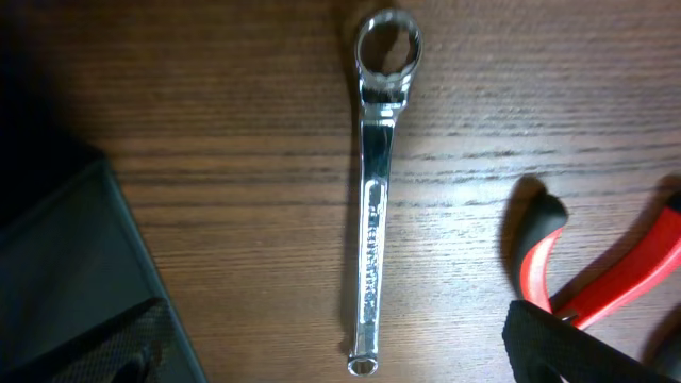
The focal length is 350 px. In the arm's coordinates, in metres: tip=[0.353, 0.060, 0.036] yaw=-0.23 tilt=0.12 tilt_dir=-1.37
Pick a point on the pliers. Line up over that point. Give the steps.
Pliers: at (651, 261)
Spot straight below the gripper: (332, 222)
Offset right in the image ≈ 0.128 m
Offset up in the image ≈ -0.015 m
Image right, in the arm's axes = (cos(yaw), sin(yaw)) = (cos(-0.23), sin(-0.23)) = (0.974, -0.228)
Image up, in the arm's axes = (-sin(yaw), cos(yaw)) = (0.228, 0.974)
Move = offset right · image right + offset up · image up = 0.128 · (0.974, -0.228) + (-0.015) · (0.228, 0.974) = (0.121, -0.044) m
New position = tip + move = (0.353, 0.060) + (0.121, -0.044) = (0.474, 0.016) m
Distance to move = √(0.121² + (-0.044)²) = 0.129 m
Already lined up (within 0.02 m)? 0.129 ≥ 0.02, so no
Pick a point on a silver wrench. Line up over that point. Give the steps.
Silver wrench: at (384, 89)
Spot straight below the gripper: (332, 222)
Offset right in the image ≈ 0.014 m
Offset up in the image ≈ 0.054 m
Image right, in the arm's axes = (cos(yaw), sin(yaw)) = (cos(-0.23), sin(-0.23)) = (0.974, -0.228)
Image up, in the arm's axes = (-sin(yaw), cos(yaw)) = (0.228, 0.974)
Move = offset right · image right + offset up · image up = 0.014 · (0.974, -0.228) + 0.054 · (0.228, 0.974) = (0.026, 0.049) m
New position = tip + move = (0.353, 0.060) + (0.026, 0.049) = (0.379, 0.109) m
Distance to move = √(0.026² + 0.049²) = 0.055 m
Already lined up (within 0.02 m)? 0.055 ≥ 0.02, so no
